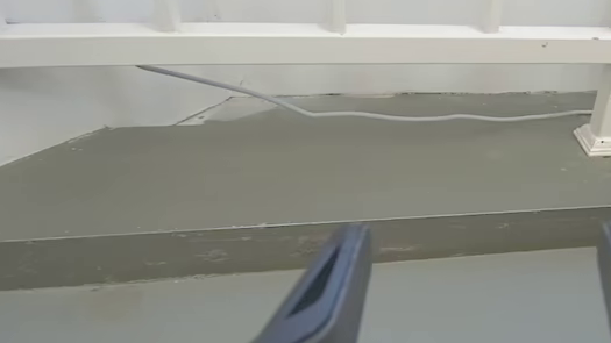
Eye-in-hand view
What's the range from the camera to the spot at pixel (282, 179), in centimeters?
80.9 cm.
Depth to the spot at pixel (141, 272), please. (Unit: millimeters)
769 mm.
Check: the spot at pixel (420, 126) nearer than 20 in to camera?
No.
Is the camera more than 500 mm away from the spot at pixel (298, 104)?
Yes.
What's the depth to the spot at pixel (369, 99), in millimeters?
1006 mm.
